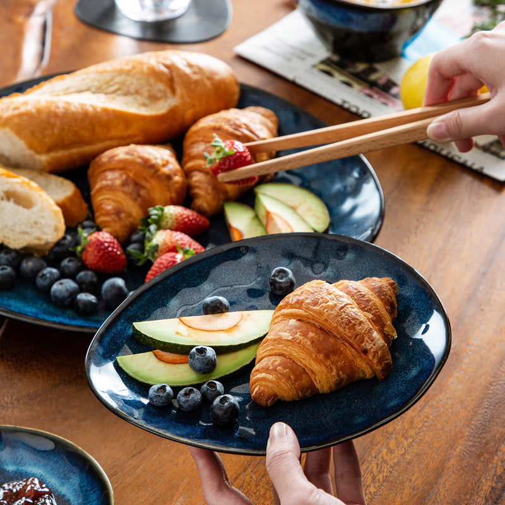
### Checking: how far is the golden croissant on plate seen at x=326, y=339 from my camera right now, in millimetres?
About 521 mm.

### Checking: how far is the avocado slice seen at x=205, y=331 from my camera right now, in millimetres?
About 560 mm.

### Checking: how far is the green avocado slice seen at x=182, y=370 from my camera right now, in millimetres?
About 546 mm.

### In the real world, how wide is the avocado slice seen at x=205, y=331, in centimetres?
Looks like 2.0 cm.

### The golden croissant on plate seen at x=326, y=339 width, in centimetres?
Maybe 7.0 cm.

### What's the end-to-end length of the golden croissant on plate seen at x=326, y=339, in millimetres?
close to 115 mm

